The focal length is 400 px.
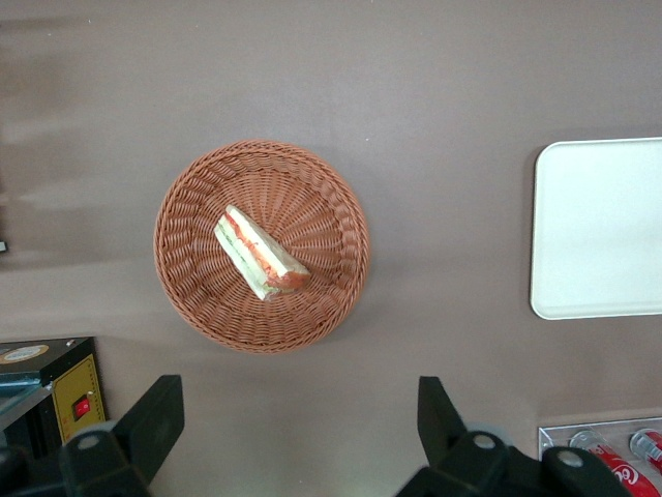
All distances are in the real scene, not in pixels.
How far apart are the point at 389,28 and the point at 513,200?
0.300m

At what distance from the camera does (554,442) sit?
0.651 m

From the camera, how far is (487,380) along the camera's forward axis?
2.094ft

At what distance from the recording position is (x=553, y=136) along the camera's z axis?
1.879 feet

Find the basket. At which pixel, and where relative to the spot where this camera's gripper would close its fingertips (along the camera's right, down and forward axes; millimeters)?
(191,290), offset (-193, 0, 415)

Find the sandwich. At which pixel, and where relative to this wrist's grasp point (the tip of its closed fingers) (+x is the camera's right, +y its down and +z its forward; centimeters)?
(259,254), offset (-8.0, -5.2, 33.4)

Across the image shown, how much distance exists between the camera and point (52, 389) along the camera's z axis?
518mm

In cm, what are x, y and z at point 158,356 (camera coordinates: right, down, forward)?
(-27.5, 16.1, 62.7)

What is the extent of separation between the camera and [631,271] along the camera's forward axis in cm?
60.7

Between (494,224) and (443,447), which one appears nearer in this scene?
(443,447)

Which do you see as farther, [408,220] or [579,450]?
[408,220]

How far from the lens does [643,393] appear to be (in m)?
0.644

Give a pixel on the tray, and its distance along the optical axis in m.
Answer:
(600,228), 0.594 m

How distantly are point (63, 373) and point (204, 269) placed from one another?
22.9 cm

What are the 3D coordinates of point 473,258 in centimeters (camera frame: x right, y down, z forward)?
(21.0, 0.7, 60.3)

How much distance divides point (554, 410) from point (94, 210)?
78.2cm

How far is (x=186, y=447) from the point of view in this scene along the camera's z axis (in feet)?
2.148

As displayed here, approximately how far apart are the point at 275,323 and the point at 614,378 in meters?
0.548

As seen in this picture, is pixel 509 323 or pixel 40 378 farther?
pixel 509 323

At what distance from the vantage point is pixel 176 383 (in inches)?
5.57
